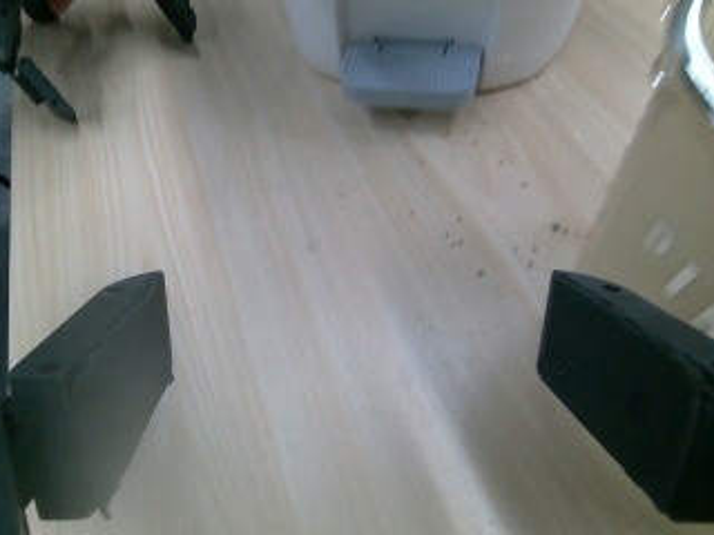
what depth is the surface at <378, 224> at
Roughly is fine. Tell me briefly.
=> Estimated at 235 mm.
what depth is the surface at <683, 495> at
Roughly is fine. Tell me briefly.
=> Estimated at 70 mm.
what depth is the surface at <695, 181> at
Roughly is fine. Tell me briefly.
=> Estimated at 95 mm.
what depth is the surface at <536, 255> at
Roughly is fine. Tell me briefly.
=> Estimated at 221 mm.
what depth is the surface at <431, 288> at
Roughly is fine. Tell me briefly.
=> Estimated at 216 mm.
